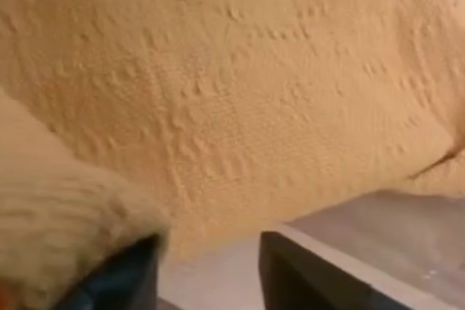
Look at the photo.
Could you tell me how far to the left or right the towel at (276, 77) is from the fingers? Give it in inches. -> right 1.2 inches
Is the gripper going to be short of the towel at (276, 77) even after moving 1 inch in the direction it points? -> yes
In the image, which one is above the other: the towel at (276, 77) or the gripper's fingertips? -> the towel at (276, 77)
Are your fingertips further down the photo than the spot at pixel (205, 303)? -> no
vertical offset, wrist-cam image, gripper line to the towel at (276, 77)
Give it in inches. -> up 1.3 inches
